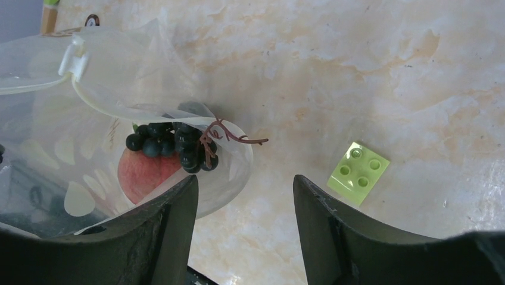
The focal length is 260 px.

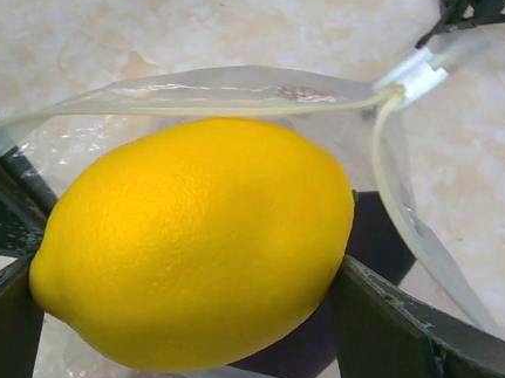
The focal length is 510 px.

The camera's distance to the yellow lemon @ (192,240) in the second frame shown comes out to 0.113 m.
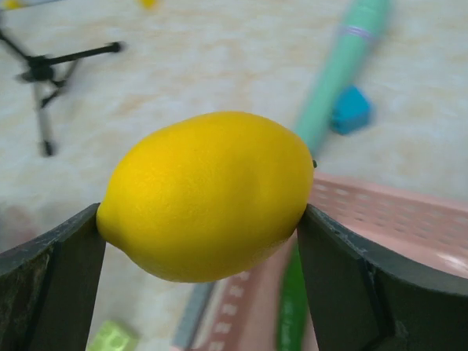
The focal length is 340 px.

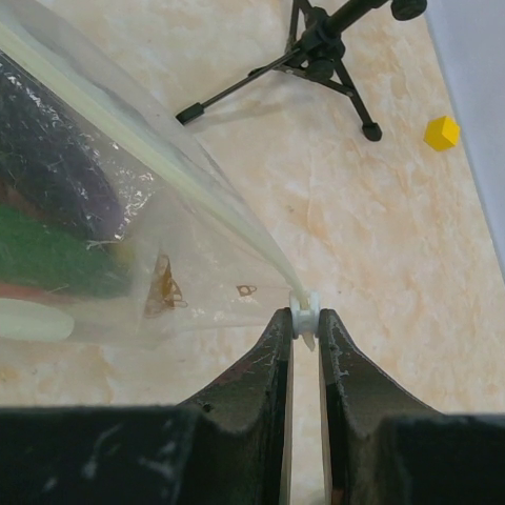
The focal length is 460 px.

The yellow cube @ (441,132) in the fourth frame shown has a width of 0.037 m.
